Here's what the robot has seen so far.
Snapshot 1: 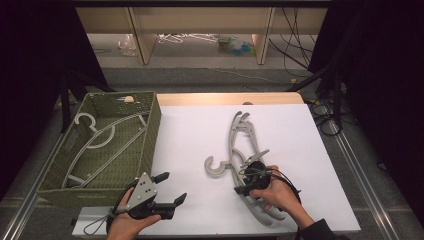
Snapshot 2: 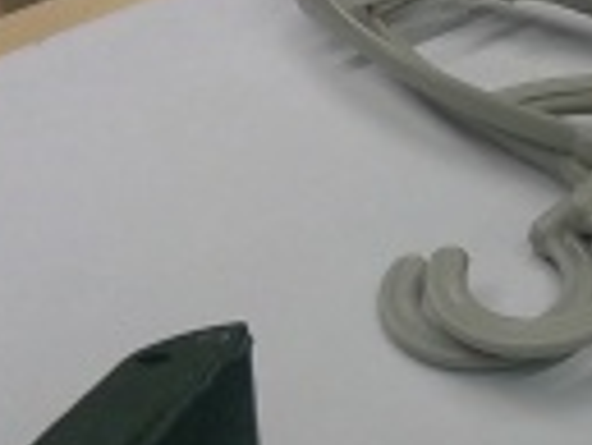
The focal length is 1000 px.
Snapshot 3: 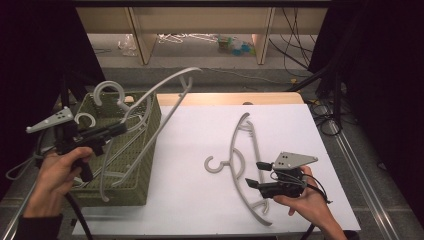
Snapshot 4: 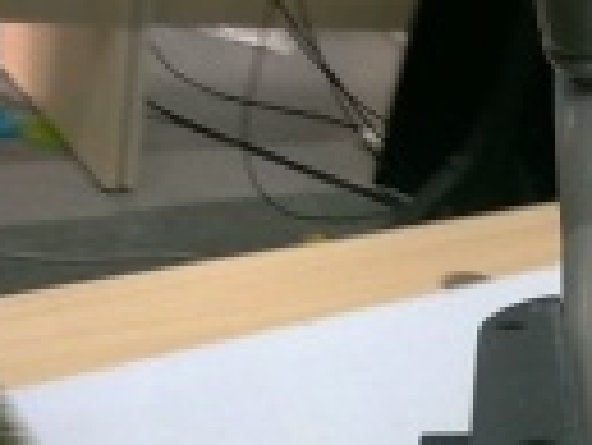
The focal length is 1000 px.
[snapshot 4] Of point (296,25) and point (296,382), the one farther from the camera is point (296,25).
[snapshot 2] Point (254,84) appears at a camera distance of 42 cm.
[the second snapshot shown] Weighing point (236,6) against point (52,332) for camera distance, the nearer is point (52,332).
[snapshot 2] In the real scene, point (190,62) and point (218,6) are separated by 5 cm, point to point.
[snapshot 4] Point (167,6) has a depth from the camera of 177 cm.
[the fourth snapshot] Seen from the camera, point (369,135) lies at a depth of 219 cm.
